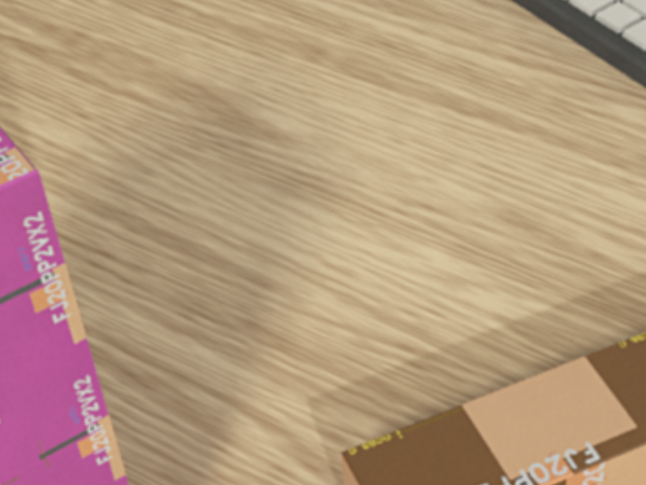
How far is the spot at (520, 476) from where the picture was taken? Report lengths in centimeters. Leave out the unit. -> 47.5
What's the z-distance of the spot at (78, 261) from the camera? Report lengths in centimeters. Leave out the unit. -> 61.7
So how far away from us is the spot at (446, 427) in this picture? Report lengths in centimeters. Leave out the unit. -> 49.2
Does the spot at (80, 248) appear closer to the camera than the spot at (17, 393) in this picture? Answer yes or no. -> No
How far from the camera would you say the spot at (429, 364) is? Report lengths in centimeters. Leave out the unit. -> 56.2
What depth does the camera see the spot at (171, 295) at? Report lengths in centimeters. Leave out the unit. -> 59.9
